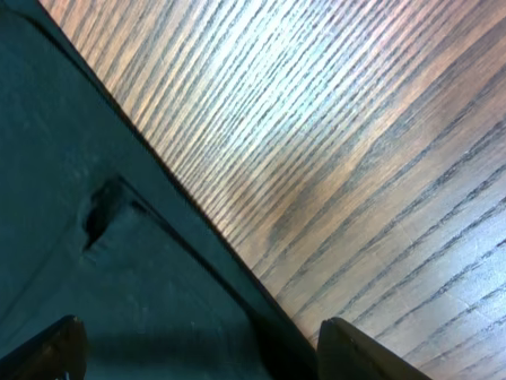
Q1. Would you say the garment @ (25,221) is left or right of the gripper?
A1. Left.

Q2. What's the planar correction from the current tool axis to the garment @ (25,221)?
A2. 4.1 inches to the left, 1.1 inches down.

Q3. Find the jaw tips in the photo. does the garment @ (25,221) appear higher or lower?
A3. Higher.

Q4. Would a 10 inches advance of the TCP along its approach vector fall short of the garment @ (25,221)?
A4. No.

